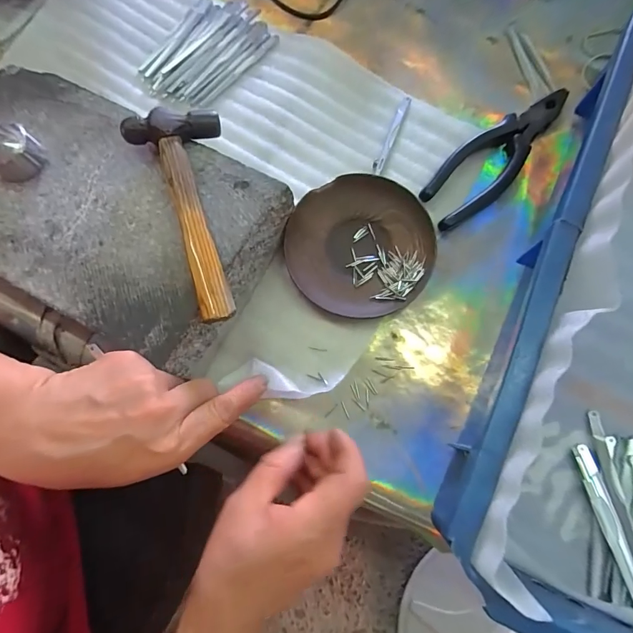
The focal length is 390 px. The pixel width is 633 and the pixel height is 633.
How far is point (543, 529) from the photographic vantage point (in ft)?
0.85

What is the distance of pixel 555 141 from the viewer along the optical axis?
13.36 inches

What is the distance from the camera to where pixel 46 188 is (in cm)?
27.8

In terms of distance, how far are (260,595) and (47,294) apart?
0.741 feet

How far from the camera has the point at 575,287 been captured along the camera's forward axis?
0.724 ft

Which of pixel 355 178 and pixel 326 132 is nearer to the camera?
pixel 355 178

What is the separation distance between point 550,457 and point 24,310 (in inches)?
16.50

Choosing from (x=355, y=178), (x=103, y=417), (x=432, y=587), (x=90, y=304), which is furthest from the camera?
(x=432, y=587)

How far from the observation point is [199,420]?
23.2 centimetres

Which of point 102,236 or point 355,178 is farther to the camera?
point 355,178

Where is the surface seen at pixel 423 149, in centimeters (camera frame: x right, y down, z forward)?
(9.3, -14.5, 33.7)

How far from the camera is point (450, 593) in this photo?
27.65 inches

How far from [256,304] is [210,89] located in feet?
0.69

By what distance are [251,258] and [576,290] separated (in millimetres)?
207

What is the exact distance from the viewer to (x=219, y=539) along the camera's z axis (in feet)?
0.72

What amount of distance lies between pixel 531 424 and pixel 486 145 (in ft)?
0.80

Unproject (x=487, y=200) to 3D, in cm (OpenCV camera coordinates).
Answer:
(14.2, -9.7, 32.2)

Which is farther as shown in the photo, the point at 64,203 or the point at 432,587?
the point at 432,587

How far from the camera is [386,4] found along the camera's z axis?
15.03 inches

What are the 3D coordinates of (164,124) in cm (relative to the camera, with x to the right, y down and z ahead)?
(-10.3, -12.9, 26.2)

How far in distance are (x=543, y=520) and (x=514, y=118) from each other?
311 millimetres

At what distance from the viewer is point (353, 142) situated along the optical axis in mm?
343

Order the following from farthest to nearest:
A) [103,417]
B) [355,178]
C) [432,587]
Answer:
[432,587] → [355,178] → [103,417]
